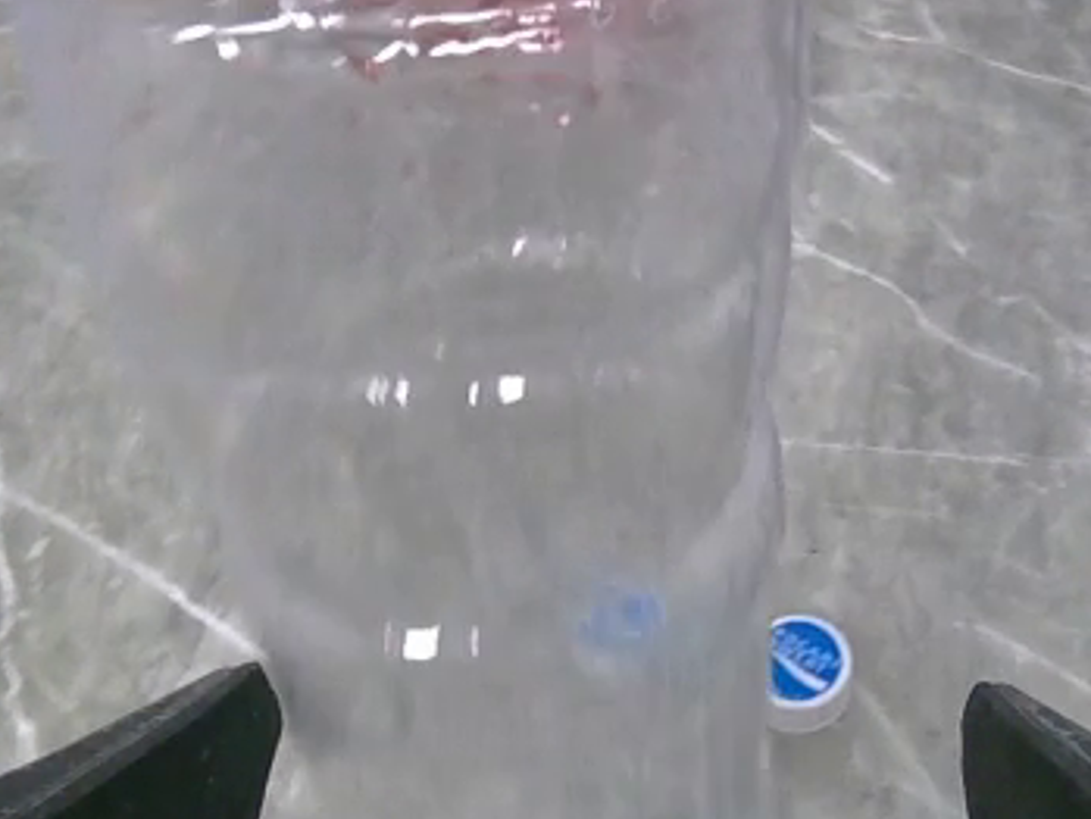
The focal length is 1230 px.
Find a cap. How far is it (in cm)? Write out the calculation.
Pixel: (808, 648)
Edge pixels: (807, 731), (815, 616)
Span in pixels = √((815 − 807)² + (731 − 616)²) = 115 px
Physical span ≈ 3.2 cm
Distance = focal length × physical span ÷ span in pixels = 1230 × 3.2 ÷ 115 = 34.2 cm
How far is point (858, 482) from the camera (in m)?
0.382
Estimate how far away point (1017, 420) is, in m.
0.388
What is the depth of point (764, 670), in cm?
35.1
